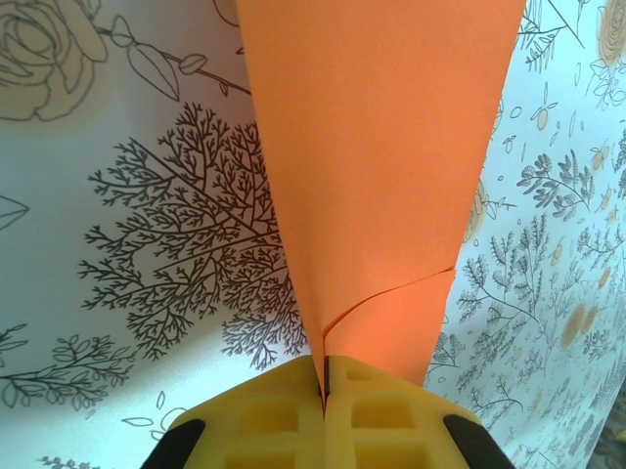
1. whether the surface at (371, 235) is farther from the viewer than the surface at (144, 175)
Yes.
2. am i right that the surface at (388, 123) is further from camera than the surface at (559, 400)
No.
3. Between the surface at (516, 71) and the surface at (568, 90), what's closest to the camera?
The surface at (516, 71).
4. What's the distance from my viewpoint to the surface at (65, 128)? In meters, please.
0.067 m.
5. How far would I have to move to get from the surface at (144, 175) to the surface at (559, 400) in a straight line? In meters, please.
0.407 m.
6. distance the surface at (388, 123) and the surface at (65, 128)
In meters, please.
0.075 m.
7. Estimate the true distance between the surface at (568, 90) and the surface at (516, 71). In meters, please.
0.052 m.
